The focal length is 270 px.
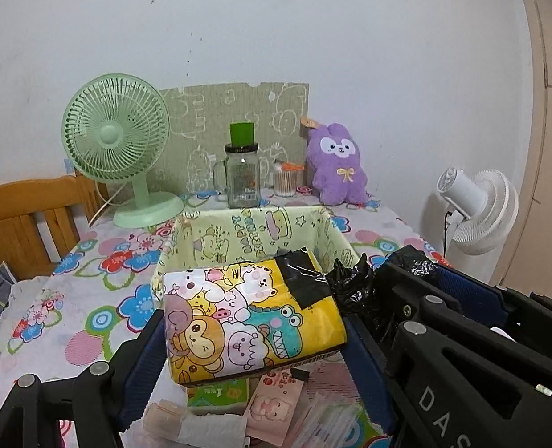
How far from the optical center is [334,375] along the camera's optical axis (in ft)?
0.79

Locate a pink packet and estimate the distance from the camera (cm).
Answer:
(274,407), 19.7 cm

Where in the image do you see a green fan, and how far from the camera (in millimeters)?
(118, 145), 416 millimeters

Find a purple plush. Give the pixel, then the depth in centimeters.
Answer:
(336, 167), 62.1 centimeters

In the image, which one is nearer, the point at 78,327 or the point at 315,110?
the point at 78,327

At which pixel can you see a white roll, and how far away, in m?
[202,425], 0.173 m

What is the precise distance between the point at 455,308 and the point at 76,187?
0.80m

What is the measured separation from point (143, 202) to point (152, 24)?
462 millimetres

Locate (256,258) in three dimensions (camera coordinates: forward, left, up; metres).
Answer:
(0.380, 0.027, -0.048)

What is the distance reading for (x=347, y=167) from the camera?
24.57 inches

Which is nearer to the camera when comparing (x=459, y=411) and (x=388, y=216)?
(x=459, y=411)

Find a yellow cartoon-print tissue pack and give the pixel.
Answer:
(251, 320)

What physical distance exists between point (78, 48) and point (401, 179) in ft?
3.36

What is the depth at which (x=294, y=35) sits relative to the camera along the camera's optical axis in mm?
580

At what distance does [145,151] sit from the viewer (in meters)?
0.45

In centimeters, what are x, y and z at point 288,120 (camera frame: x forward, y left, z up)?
(68.2, -3.6, 27.0)

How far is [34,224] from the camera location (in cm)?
62.4

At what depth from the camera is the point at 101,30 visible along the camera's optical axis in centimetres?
46.6

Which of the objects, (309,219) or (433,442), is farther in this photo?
(309,219)

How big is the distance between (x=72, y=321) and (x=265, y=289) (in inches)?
13.09

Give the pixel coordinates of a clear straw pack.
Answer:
(314, 443)

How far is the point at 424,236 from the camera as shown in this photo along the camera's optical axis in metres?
0.93

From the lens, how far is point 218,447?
161 millimetres
